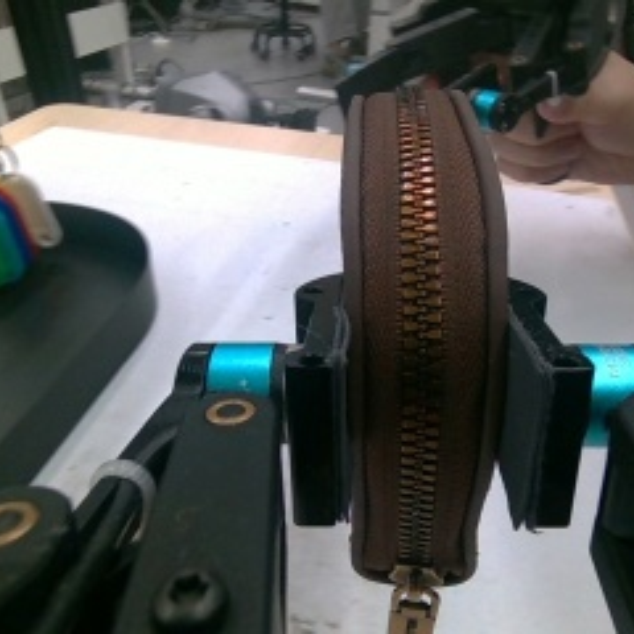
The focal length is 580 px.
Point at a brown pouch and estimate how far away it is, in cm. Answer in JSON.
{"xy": [423, 231], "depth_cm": 9.0}
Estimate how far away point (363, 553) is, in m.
0.11
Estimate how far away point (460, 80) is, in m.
0.28
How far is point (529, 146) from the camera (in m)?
0.31
